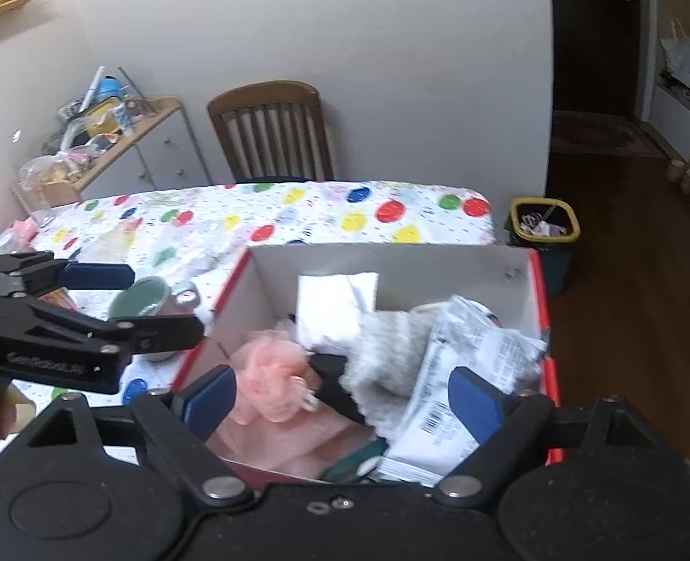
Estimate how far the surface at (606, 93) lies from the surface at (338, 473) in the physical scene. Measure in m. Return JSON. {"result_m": 3.093}
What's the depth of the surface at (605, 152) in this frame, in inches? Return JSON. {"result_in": 79.1}
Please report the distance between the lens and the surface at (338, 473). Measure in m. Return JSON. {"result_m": 0.298}
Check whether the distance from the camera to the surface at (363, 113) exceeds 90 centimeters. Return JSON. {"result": true}
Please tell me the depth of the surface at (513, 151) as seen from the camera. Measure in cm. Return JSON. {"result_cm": 123.1}
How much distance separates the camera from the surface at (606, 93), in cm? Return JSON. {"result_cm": 221.7}
